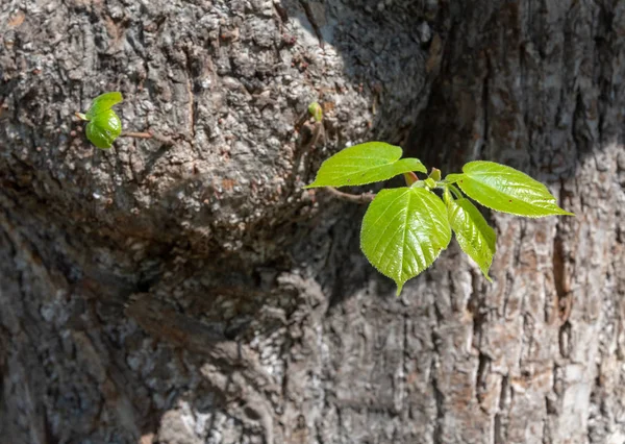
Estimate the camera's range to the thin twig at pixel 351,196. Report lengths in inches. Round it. 18 in
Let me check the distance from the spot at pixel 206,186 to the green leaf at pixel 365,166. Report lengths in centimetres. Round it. 10 cm
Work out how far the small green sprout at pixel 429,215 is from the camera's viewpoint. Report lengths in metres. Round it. 0.33 m
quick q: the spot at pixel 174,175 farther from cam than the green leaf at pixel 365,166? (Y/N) Y
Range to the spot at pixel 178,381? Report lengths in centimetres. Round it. 49 cm
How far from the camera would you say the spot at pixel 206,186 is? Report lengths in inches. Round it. 17 in
